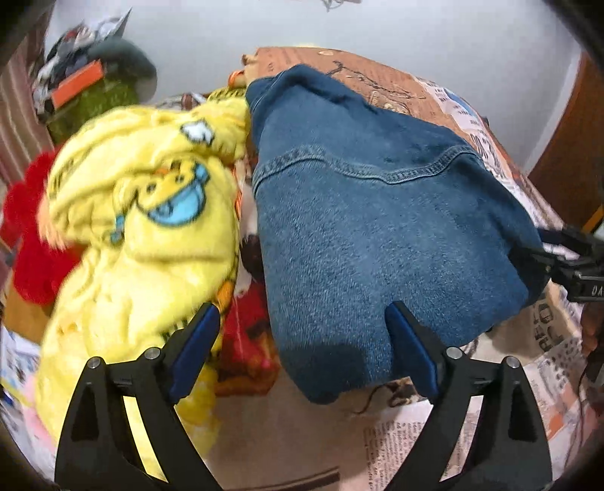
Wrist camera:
Find the depth of the spot at pixel (116,320). Roughly is fine.
=> 11 centimeters
Estimate the true distance between the spot at pixel (348,214) and the spot at pixel (472,266). Roughly is fine.
=> 9 centimeters
What's the distance to the spot at pixel (348,214) from the camera position? Roughly is fine.
=> 13 centimeters
Depth of the spot at pixel (454,292) from the viewer? Roughly is fine.
=> 11 centimeters
The spot at pixel (472,266) and the spot at pixel (248,375): which of them is farther from the lens?
=> The spot at pixel (248,375)
Is the spot at pixel (205,410) at a shallower depth than the spot at pixel (199,67)? Yes or no?
=> Yes
How far off is the spot at pixel (199,67) from the spot at pixel (454,292)? Roughly is fine.
=> 139 centimeters
